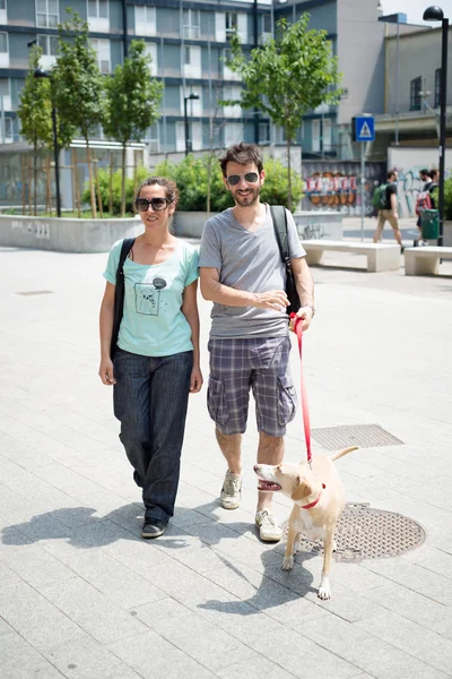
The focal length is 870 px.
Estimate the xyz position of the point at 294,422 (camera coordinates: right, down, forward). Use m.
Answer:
(0.52, 0.63, 6.56)

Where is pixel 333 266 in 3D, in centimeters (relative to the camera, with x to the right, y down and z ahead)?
(225, -152, 1817)

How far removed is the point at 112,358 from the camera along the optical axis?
4.46 metres

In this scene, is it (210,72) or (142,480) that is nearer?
(142,480)

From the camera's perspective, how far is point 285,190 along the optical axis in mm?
24953

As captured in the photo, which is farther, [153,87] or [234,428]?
[153,87]

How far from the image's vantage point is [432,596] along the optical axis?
12.2 feet

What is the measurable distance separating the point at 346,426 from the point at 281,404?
7.16 ft

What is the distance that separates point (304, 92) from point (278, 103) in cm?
74

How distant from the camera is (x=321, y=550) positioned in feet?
14.0

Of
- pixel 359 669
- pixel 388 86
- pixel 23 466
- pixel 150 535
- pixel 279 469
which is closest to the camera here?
pixel 359 669

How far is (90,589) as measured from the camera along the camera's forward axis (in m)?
3.81

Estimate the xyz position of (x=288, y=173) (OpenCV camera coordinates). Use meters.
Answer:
(1.65, -4.35, 22.89)

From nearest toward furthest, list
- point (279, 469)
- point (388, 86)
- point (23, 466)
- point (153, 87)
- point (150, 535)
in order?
1. point (279, 469)
2. point (150, 535)
3. point (23, 466)
4. point (153, 87)
5. point (388, 86)

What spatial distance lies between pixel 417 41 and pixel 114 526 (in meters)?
55.1

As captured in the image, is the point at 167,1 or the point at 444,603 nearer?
the point at 444,603

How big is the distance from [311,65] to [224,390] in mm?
18597

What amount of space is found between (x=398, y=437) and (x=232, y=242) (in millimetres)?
2521

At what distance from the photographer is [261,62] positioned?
2170 centimetres

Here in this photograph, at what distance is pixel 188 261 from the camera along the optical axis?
444cm

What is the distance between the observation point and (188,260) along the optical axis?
4.45 m

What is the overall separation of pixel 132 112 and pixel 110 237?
11.5ft

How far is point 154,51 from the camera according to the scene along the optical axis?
192 feet
